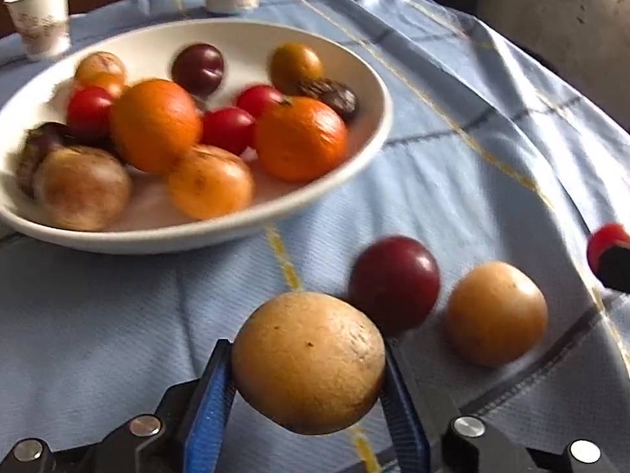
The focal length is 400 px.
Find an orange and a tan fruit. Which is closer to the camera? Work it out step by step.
Orange: at (298, 135), depth ≈ 18.1 cm
Tan fruit: at (305, 353), depth ≈ 9.9 cm
Compare the depths: 9.9 < 18.1
Closer: tan fruit
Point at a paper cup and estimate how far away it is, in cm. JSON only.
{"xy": [38, 8], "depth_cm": 29.7}
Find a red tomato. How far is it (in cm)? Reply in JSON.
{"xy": [613, 232], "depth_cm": 12.6}
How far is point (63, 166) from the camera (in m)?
0.148
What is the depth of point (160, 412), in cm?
8.3
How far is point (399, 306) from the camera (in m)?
0.148
